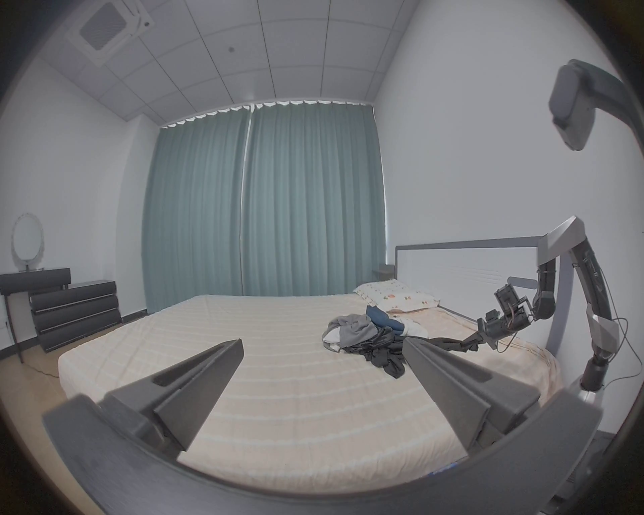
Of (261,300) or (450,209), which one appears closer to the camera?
(450,209)

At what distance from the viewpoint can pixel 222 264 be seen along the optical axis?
1859 mm

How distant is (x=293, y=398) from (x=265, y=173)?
208.8 cm

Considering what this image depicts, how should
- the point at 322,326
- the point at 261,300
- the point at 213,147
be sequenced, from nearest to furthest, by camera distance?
1. the point at 322,326
2. the point at 261,300
3. the point at 213,147

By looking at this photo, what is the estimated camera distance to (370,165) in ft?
6.34

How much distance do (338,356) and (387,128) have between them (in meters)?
2.23

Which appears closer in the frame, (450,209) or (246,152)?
(450,209)

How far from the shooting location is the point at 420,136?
111.0 cm

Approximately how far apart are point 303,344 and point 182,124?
10.776 ft

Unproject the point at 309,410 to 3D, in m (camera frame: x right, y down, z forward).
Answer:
(-0.030, 0.396, 0.356)

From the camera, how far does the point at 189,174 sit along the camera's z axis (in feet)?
5.89

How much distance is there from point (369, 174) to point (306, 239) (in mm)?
1091

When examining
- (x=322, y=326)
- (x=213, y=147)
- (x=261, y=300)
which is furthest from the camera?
(x=213, y=147)

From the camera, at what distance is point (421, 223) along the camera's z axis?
125.7cm

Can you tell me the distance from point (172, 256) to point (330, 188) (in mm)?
2165

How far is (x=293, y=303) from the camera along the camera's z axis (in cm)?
138.5

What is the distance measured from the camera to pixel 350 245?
196.0 cm

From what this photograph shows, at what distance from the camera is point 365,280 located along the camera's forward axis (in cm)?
199.2

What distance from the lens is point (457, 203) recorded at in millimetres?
848

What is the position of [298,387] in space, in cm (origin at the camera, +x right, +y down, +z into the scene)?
(-6.8, 39.5, 44.6)

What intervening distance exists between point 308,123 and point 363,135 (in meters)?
0.72

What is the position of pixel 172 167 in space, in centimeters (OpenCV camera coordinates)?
(-206.6, -124.8, 177.1)

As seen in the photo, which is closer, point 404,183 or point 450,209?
point 450,209
